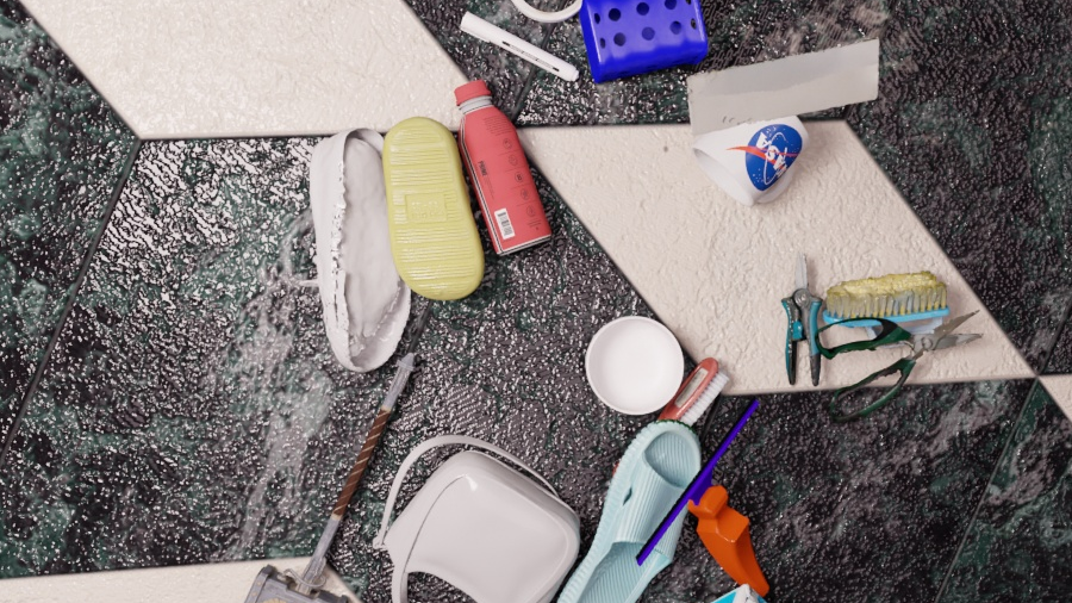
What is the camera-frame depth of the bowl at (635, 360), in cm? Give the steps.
Edges: (584, 365), (684, 365)
Real span parallel to the image plane ~ 10.8 cm
Span in pixels = 684 - 584 = 100 px
Focal length ~ 1090 px
Distance from the camera = focal length * real span / span in pixels = 1090 * 10.8 / 100 = 117.7 cm
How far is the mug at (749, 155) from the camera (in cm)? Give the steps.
Edges: (692, 144), (806, 143)
Real span parallel to the image plane ~ 12.1 cm
Span in pixels = sqrt((806 - 692)**2 + (144 - 143)**2) = 114 px
Distance from the camera = focal length * real span / span in pixels = 1090 * 12.1 / 114 = 115.7 cm
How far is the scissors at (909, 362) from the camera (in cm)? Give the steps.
Edges: (827, 409), (977, 311)
Real span parallel to the image plane ~ 19.8 cm
Span in pixels = sqrt((977 - 827)**2 + (409 - 311)**2) = 179 px
Distance from the camera = focal length * real span / span in pixels = 1090 * 19.8 / 179 = 120.6 cm
